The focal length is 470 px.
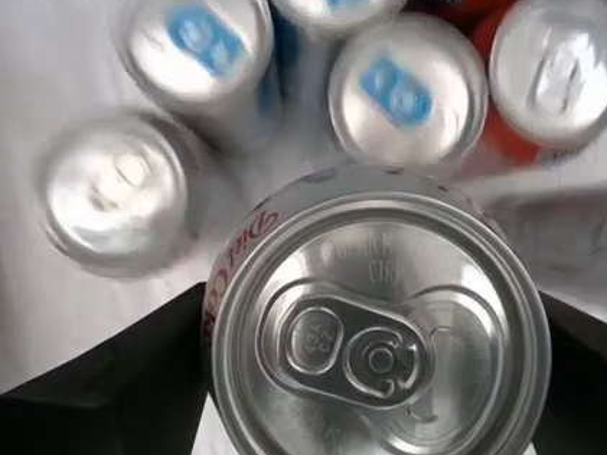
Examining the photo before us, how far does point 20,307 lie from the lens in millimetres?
285

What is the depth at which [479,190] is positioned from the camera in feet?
0.952

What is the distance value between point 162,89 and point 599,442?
0.492 ft

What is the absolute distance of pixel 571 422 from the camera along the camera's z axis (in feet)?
0.250

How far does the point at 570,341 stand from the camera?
0.076 m

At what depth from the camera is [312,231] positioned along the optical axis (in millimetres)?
80

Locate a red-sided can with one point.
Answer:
[555,75]

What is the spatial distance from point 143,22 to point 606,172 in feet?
0.934

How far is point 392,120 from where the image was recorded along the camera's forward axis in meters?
0.157

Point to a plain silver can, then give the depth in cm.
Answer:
[116,192], 16.5 cm

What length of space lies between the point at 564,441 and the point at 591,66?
14.3 centimetres

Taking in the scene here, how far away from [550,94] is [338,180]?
0.400 ft

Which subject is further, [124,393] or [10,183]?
[10,183]

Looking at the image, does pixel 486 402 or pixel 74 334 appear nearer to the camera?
pixel 486 402

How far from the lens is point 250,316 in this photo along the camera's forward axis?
0.081 m

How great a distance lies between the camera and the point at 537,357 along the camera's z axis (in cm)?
7.9

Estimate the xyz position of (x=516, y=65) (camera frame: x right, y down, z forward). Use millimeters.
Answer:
(77, -58, 165)

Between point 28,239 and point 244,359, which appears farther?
point 28,239

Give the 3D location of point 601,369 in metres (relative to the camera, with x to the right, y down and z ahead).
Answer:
(0.044, 0.021, 0.069)
